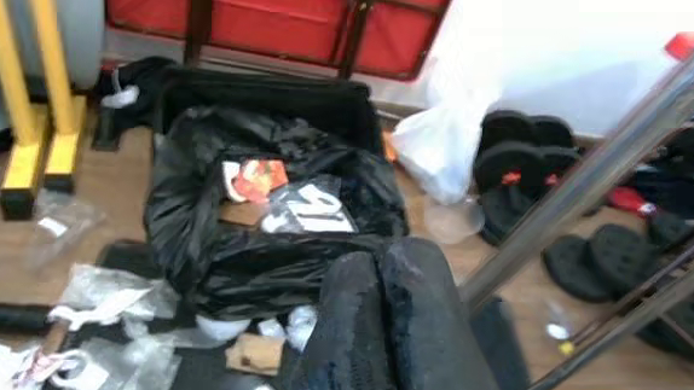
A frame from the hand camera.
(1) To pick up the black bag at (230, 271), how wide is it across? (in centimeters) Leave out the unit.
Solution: 46.8
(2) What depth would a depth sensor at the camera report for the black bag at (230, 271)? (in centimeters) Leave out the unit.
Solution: 84.5
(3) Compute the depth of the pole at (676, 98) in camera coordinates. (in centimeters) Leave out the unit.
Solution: 20.7
